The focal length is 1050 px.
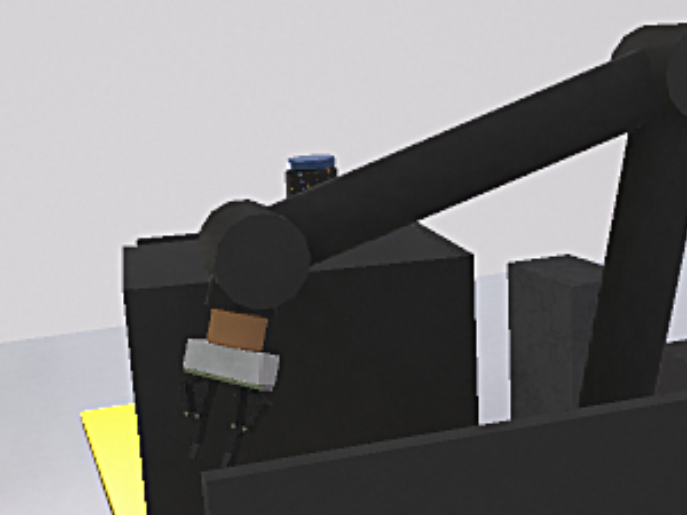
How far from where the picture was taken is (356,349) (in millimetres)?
1411

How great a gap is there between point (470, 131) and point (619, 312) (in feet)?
0.929

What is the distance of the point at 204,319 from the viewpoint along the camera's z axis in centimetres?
136.0

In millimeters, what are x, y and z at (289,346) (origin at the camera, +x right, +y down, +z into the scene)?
(-71, 119, 1391)

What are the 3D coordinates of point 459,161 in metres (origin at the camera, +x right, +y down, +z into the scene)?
(0.128, -0.108, 1.209)

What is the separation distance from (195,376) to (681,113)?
0.620 meters

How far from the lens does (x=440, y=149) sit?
3.981 feet

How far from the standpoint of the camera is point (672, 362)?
2763 millimetres

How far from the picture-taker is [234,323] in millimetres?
1184

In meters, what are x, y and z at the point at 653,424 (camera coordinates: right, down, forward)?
(0.268, 0.147, 0.962)

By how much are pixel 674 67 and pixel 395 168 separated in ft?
1.047

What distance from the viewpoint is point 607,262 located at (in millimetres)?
1308

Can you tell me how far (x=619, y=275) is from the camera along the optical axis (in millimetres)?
1291

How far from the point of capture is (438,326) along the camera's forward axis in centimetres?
142.9

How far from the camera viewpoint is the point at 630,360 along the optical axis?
4.240 feet
